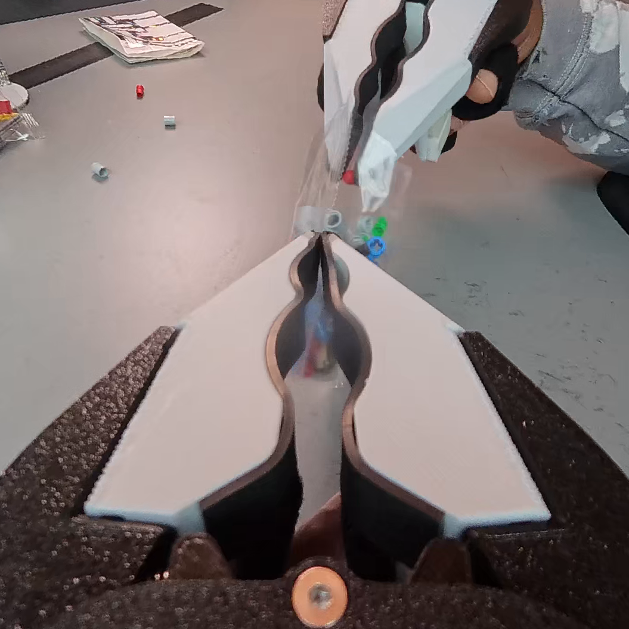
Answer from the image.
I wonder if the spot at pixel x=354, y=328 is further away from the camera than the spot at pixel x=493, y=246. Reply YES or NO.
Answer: NO
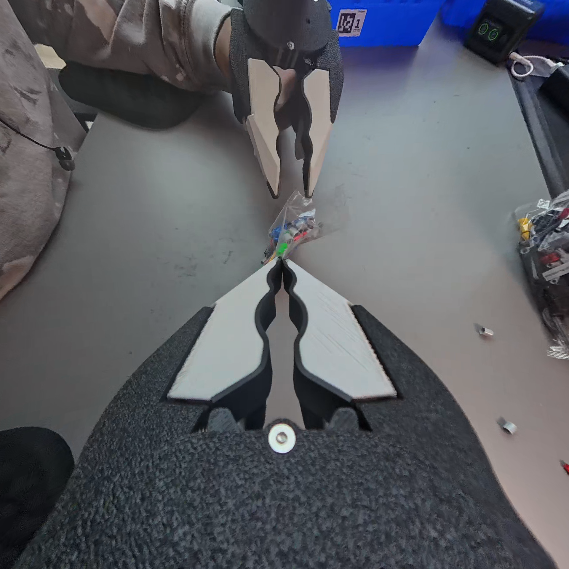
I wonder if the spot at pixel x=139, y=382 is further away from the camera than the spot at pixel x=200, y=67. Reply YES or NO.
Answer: NO
